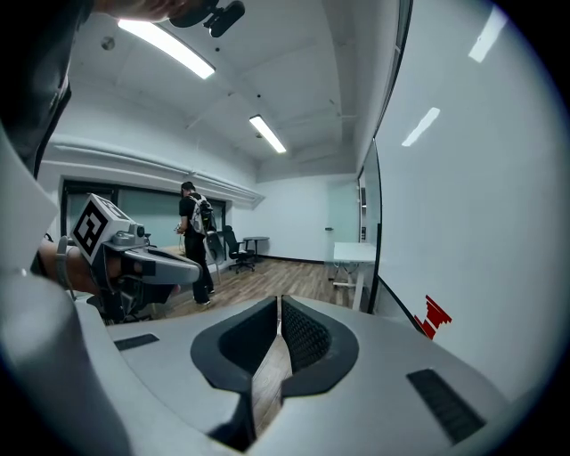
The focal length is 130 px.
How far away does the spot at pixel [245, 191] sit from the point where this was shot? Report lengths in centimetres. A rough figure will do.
322
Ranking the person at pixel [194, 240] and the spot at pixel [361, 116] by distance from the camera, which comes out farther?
spot at pixel [361, 116]
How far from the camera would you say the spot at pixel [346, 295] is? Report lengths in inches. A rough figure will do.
73
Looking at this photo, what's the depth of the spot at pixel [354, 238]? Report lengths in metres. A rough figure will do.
3.03
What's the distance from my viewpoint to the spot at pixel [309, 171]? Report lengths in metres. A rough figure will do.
3.47
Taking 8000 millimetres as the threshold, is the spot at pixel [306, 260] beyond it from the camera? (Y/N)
N
